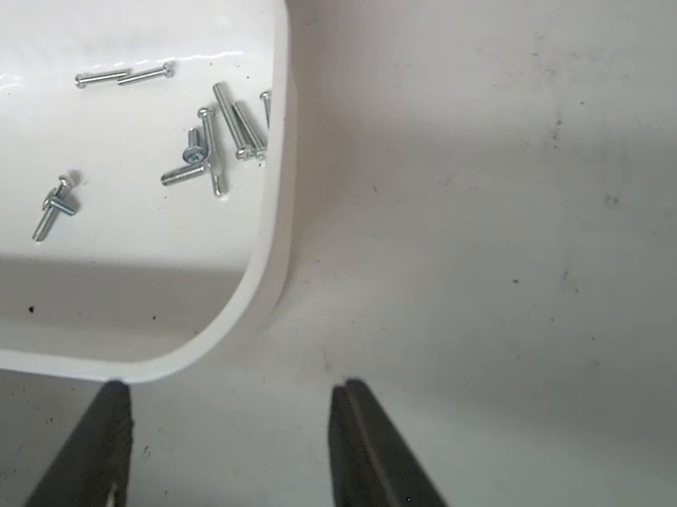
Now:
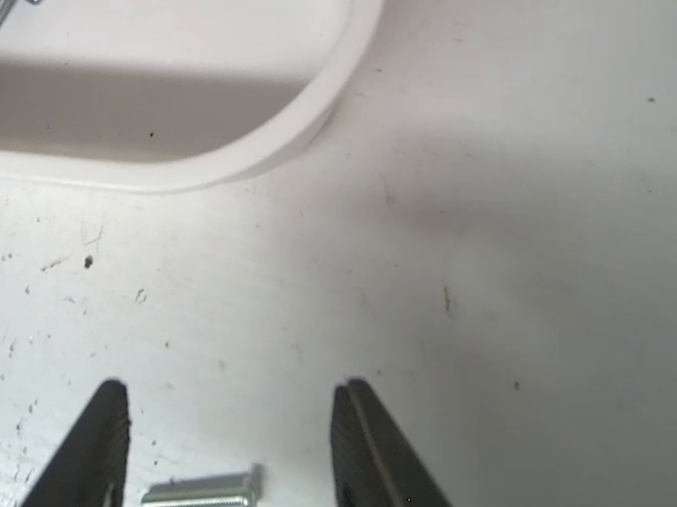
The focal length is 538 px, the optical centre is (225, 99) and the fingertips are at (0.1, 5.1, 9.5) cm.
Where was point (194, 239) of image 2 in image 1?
[185, 403]
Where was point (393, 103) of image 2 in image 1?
[328, 287]
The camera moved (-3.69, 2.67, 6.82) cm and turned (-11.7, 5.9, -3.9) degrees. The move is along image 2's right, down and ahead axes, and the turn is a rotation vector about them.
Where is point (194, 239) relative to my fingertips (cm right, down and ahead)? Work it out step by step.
In image 1: (185, 403)
Lens distortion: small
Without the rotation = (185, 403) rotated by (11.7, -5.9, 3.9) degrees = (119, 270)
Shift in x = 119 - 194 = -75 px
Pixels from centre = 119 - 225 = -106 px
Depth = (focal length * move right - pixels from centre * move ahead) / shift = (538 * (-3.69) - (-106) * 6.82) / (-75) = (-1985.22 - (-722.92)) / (-75) = -1262.3 / (-75) = 16.8 cm
Right of the camera ≈ -1.0 cm
Down from the camera ≈ 4.1 cm
From the fingertips = (right, down, depth) - fingertips = (-1.0, 4.1, 16.8) - (0.1, 5.1, 9.5) = (-1.1, -1.0, 7.3) cm
Would the fingertips close on that exact spot? no
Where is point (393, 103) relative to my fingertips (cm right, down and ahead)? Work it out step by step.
In image 1: (328, 287)
Lens distortion: small
Without the rotation = (328, 287) rotated by (11.7, -5.9, 3.9) degrees = (259, 173)
Shift in x = 259 - 393 = -134 px
Pixels from centre = 259 - 225 = 34 px
Depth = (focal length * move right - pixels from centre * move ahead) / shift = (538 * (-3.69) - 34 * 6.82) / (-134) = (-1985.22 - 231.88) / (-134) = -2217.1 / (-134) = 16.5 cm
Right of the camera = (x - centre x) * depth / focal length = (393 - 225) * 16.5 / 538 = 5.2 cm
Down from the camera = (y - centre y) * depth / focal length = (103 - 99) * 16.5 / 538 = 0.1 cm
From the fingertips = (right, down, depth) - fingertips = (5.2, 0.1, 16.5) - (0.1, 5.1, 9.5) = (5.1, -5.0, 7.0) cm
Would the fingertips close on that exact spot? no
